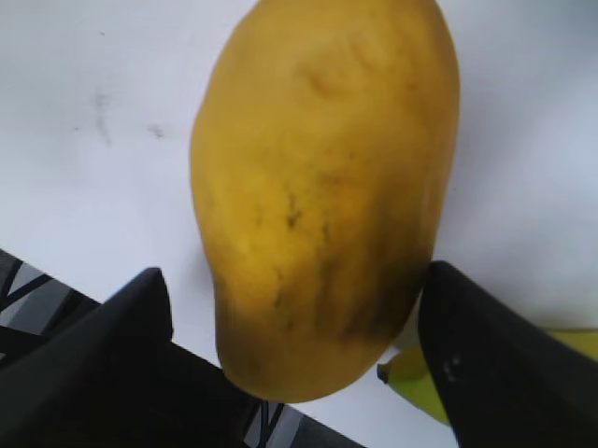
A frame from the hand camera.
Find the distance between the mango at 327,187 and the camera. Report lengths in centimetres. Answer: approximately 9.2 centimetres
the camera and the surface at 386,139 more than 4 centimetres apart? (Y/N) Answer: Y
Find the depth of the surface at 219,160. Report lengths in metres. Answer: approximately 0.096 metres
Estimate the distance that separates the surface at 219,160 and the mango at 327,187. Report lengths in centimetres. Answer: approximately 2.3 centimetres
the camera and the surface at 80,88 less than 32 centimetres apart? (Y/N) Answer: Y
